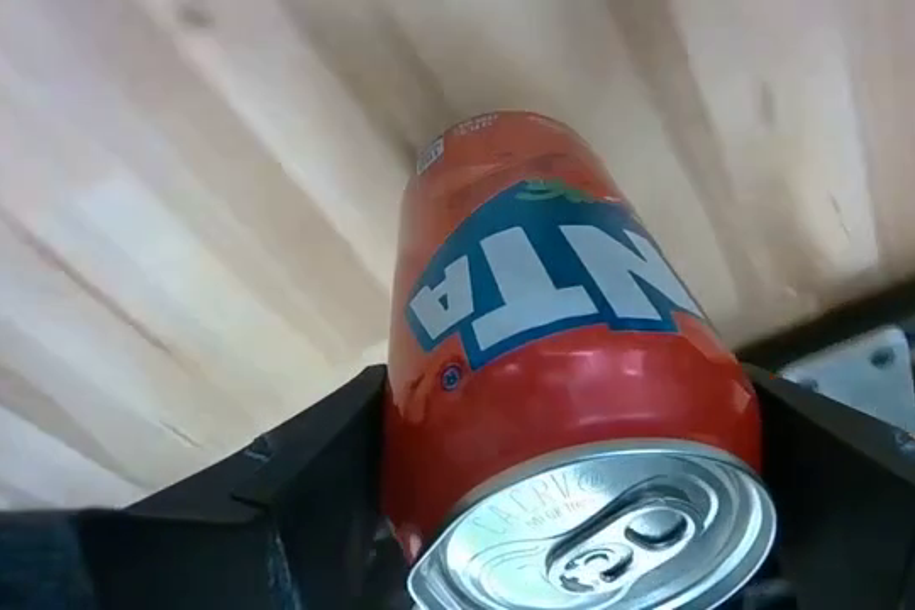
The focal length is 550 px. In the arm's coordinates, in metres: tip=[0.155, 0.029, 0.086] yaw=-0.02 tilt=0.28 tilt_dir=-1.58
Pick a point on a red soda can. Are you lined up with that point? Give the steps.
Red soda can: at (576, 499)
Going straight down, the gripper lands at: (574, 397)
Gap right in the image ~ -0.003 m
Gap up in the image ~ 0.016 m (measured parallel to the ground, though from here the point appears below the landing spot)
Image right, in the arm's axes = (cos(yaw), sin(yaw)) = (cos(-0.02), sin(-0.02)) = (1.000, -0.020)
Image up, in the arm's axes = (-sin(yaw), cos(yaw)) = (0.020, 1.000)
Move = gap right * image right + gap up * image up = -0.003 * (1.000, -0.020) + 0.016 * (0.020, 1.000) = (-0.003, 0.016) m
Goal = tip + move = (0.155, 0.029) + (-0.003, 0.016) = (0.152, 0.045) m
Distance to move = sqrt((-0.003)**2 + 0.016**2) = 0.016 m
Lined up (within 0.02 m)? 0.016 < 0.02, so yes
